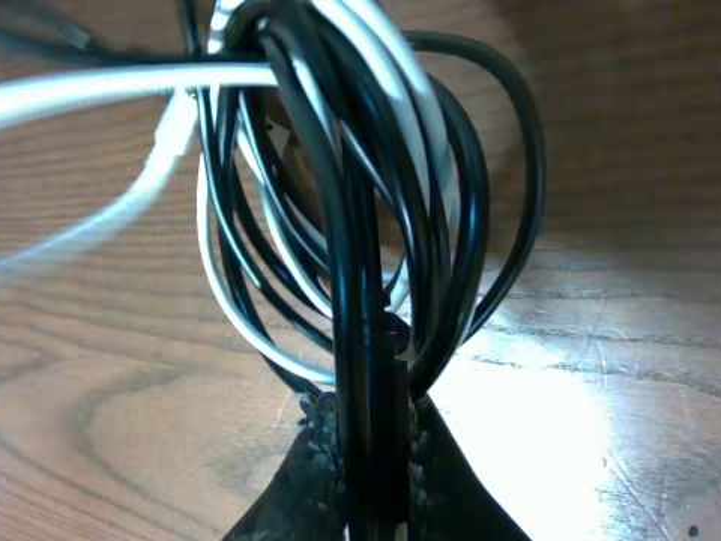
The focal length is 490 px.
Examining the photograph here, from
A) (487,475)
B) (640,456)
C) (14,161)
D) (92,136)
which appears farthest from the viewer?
(14,161)

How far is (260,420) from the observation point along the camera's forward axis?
0.594 ft

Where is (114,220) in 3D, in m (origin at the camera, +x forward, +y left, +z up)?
(0.188, 0.095, 0.020)

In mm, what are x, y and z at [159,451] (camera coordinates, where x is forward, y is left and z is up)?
(211, 87, -79)

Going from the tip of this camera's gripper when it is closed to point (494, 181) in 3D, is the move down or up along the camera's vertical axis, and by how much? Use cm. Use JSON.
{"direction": "up", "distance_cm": 5.7}

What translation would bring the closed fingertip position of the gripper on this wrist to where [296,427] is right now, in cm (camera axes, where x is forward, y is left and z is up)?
(7.9, 2.3, -2.2)

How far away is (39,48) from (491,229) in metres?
0.181

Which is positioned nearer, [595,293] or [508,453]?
[595,293]

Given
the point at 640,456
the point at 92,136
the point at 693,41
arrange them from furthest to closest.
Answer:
1. the point at 92,136
2. the point at 640,456
3. the point at 693,41

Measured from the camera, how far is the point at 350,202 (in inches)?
3.22

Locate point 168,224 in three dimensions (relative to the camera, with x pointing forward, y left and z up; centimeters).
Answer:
(17.7, 6.9, 1.7)

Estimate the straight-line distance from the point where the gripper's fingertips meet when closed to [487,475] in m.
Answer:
0.069

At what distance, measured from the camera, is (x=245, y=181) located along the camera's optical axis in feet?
0.519

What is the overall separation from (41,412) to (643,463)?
264 mm

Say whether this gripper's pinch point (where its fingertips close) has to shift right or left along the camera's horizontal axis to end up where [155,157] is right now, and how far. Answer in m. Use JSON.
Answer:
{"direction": "left", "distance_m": 0.073}

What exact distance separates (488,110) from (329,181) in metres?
0.060

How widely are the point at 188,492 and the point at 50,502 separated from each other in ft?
0.369

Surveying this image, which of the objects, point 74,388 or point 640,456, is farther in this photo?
point 74,388

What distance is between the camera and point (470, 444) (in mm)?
146

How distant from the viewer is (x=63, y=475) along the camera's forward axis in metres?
0.250

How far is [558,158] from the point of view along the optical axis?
11.8 centimetres

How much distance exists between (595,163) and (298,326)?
96 millimetres

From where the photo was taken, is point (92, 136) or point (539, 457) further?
point (92, 136)

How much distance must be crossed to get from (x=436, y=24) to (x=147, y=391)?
177mm

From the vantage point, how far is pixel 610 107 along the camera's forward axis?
0.363ft

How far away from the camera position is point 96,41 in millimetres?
171

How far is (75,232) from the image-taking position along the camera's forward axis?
0.200 meters
